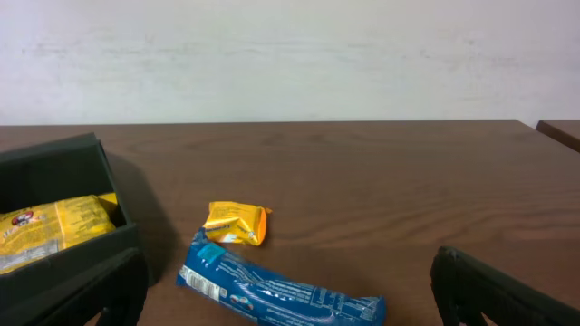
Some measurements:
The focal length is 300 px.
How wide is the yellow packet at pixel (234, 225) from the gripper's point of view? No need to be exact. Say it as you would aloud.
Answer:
Four centimetres
